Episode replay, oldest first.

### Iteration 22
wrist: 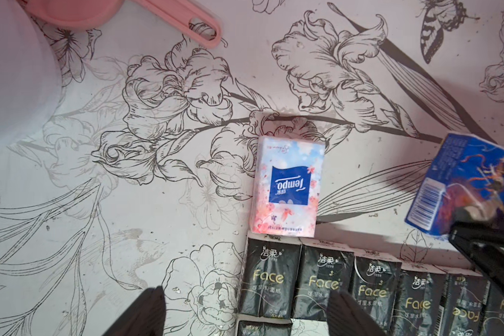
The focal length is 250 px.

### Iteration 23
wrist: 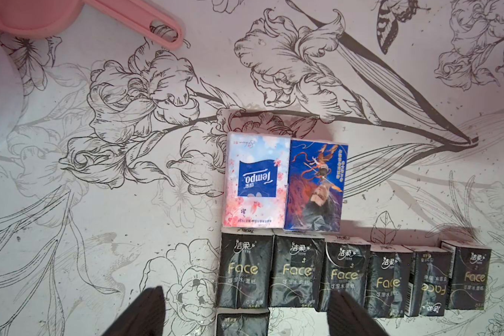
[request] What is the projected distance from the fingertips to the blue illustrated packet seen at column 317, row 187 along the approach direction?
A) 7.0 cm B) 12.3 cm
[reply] B
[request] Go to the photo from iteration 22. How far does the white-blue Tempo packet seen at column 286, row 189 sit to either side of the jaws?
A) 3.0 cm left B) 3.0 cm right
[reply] B
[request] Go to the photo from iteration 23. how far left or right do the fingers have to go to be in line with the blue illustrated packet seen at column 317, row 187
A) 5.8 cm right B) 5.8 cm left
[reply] A
